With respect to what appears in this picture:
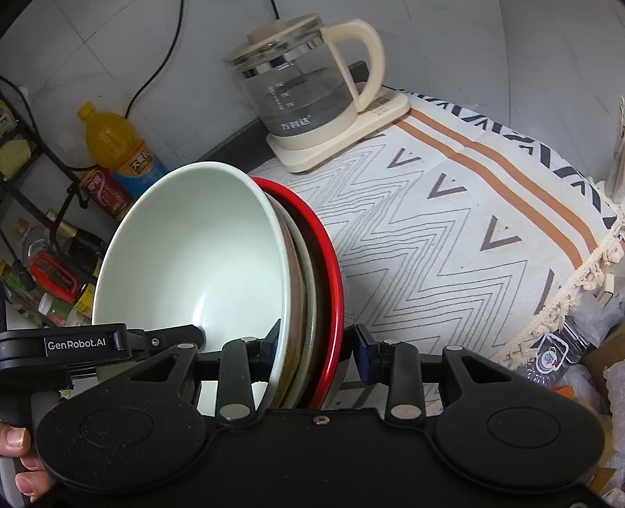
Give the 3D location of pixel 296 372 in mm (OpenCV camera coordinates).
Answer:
(-9, 40, 96)

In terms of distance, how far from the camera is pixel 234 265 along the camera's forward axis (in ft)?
0.56

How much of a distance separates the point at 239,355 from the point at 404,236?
238mm

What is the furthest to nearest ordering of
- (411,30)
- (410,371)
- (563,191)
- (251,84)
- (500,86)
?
(500,86) → (411,30) → (251,84) → (563,191) → (410,371)

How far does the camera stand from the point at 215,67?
40.5cm

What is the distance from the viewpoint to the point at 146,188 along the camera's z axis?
1.320 ft

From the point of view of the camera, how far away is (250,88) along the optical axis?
0.34m

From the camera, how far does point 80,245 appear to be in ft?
1.17

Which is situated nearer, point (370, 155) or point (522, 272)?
point (522, 272)

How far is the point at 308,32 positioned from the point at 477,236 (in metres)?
0.31

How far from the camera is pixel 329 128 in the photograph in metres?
0.38

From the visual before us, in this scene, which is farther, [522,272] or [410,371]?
[522,272]

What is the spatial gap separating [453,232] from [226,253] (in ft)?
0.70

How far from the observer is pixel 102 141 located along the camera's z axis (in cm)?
32.4

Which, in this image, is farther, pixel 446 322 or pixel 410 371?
pixel 446 322

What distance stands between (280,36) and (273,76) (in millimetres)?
56

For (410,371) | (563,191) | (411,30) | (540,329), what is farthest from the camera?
(411,30)

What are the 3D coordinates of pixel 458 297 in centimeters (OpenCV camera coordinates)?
(12.0, 3.5, 23.3)

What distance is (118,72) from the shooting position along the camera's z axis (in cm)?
32.2

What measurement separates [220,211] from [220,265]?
3.5cm

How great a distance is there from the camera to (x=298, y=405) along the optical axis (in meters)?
0.10

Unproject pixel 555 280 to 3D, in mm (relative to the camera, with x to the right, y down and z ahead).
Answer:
(215, 21, 203)
